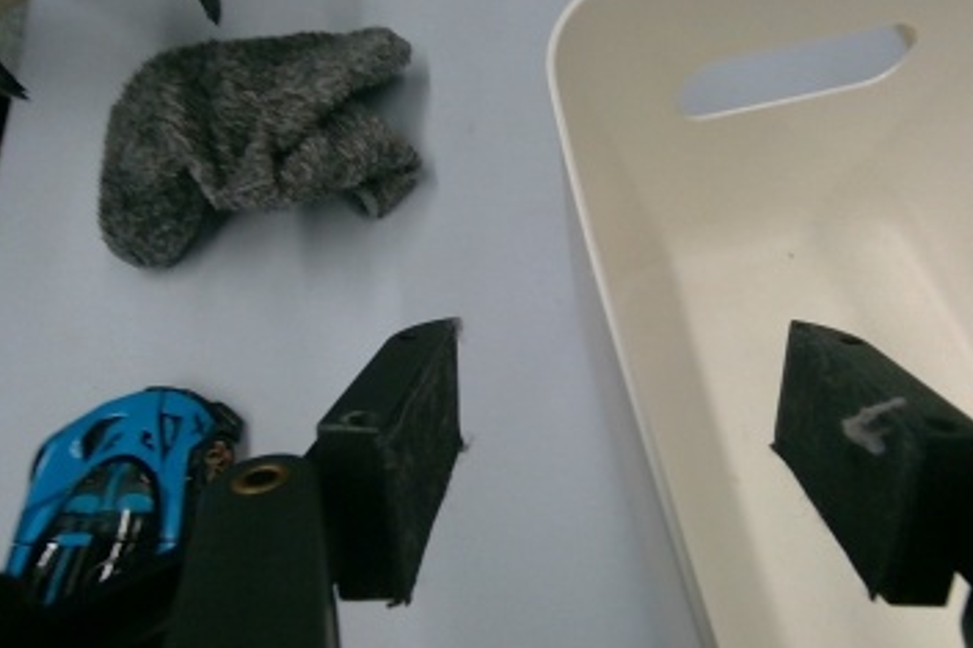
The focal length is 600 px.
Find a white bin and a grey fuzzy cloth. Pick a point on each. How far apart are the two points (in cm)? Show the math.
White bin: pixel (908, 210), depth ≈ 27.1 cm
Grey fuzzy cloth: pixel (243, 128), depth ≈ 25.1 cm
Offset in the image plane ≈ 29.3 cm
Depth offset = 27.1 − 25.1 = 2.0 cm
Distance = √(offset in the image plane² + depth offset²) = √(29.3² + 2.0²) = 29.4 cm
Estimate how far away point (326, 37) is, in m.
0.31
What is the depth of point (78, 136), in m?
0.33
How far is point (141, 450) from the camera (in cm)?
23.5
